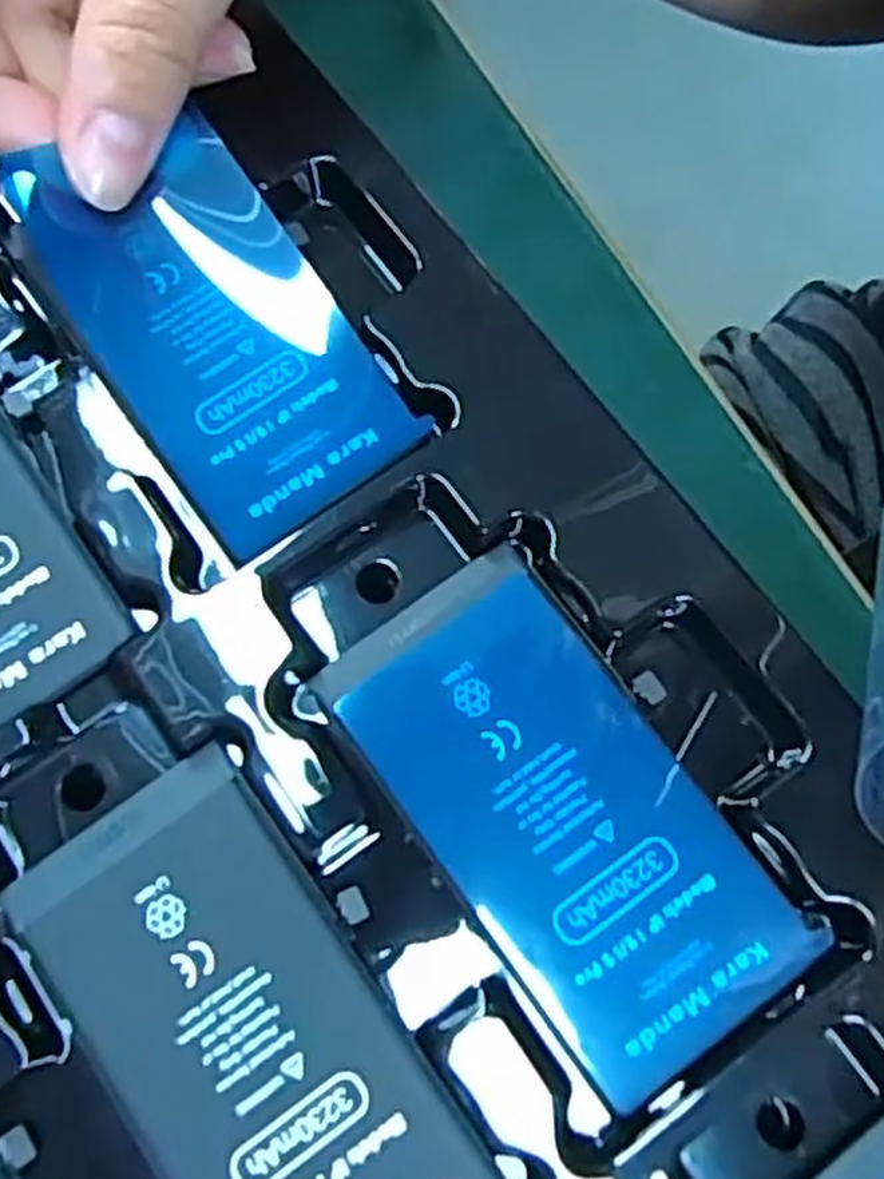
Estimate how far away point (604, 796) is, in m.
0.163
